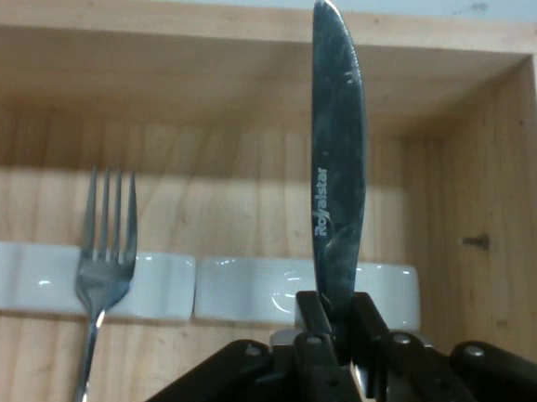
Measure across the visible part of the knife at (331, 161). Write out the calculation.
True size ~ 1.6 cm
Edges: (312, 161), (364, 161)
Size in pixels = 364 - 312 = 52 px
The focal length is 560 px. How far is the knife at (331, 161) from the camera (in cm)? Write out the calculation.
Distance from the camera = focal length * true size / size in pixels = 560 * 1.6 / 52 = 17.2 cm
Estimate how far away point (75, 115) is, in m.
0.293
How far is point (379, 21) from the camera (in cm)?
22.3
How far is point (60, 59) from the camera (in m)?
0.241
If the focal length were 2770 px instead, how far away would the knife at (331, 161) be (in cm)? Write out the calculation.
Distance from the camera = focal length * true size / size in pixels = 2770 * 1.6 / 52 = 85.2 cm
